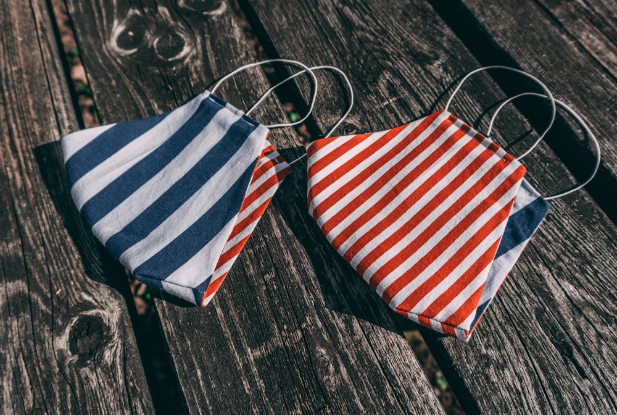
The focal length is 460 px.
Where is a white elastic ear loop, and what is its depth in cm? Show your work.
Pixel: (577, 120)
Endpoints: (519, 94), (593, 176)
Apparent size = √((593 - 519)² + (176 - 94)²) = 110 px
Physical size ≈ 7.1 cm
Depth = focal length · physical size / apparent size = 460 · 7.1 / 110 = 29.7 cm
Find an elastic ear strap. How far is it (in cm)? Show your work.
Pixel: (523, 74)
Endpoints: (465, 75), (554, 116)
Apparent size = √((554 - 465)² + (116 - 75)²) = 98 px
Physical size ≈ 6.3 cm
Depth = focal length · physical size / apparent size = 460 · 6.3 / 98 = 29.6 cm
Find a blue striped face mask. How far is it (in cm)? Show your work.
Pixel: (178, 189)
Endpoints: (91, 226), (311, 107)
Apparent size = √((311 - 91)² + (226 - 107)²) = 250 px
Physical size ≈ 15.6 cm
Depth = focal length · physical size / apparent size = 460 · 15.6 / 250 = 28.7 cm
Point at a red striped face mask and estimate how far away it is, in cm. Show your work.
Pixel: (427, 215)
Endpoints: (309, 160), (519, 254)
Apparent size = √((519 - 309)² + (254 - 160)²) = 230 px
Physical size ≈ 13.8 cm
Depth = focal length · physical size / apparent size = 460 · 13.8 / 230 = 27.6 cm
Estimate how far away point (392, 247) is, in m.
0.267
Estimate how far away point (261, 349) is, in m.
0.264
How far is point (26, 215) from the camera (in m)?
0.296
